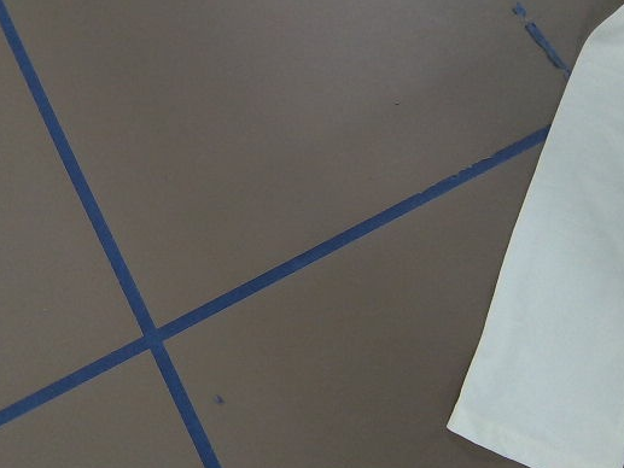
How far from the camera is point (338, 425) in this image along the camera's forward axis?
1.296 feet

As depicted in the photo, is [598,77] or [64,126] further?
[598,77]

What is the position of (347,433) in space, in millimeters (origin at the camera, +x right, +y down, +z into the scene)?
(24, 140, 394)

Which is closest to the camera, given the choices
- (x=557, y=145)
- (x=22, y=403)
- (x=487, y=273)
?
(x=22, y=403)

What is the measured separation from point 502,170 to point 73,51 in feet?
1.209

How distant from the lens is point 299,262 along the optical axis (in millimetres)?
426

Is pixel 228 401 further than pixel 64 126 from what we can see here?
No

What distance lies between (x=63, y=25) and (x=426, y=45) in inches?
12.26

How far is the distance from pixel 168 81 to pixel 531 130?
0.990ft

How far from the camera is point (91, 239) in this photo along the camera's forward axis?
420 millimetres

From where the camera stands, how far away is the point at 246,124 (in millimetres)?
455

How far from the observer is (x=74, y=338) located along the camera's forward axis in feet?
1.310

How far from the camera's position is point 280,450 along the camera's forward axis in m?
0.388

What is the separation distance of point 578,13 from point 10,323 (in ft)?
1.749

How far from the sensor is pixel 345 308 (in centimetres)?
41.8

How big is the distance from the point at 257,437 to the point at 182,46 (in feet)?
1.050

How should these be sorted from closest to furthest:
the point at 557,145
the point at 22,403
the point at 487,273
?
the point at 22,403 → the point at 487,273 → the point at 557,145

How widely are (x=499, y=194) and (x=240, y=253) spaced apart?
0.208 meters

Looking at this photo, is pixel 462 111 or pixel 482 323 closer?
pixel 482 323

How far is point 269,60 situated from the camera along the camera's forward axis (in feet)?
1.550

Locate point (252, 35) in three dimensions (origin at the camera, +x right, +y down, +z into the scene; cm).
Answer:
(-5.1, -17.0, 47.9)

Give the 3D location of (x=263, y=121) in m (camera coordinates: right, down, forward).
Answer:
(-0.039, -0.092, 0.457)

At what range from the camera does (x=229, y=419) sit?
39.1 centimetres
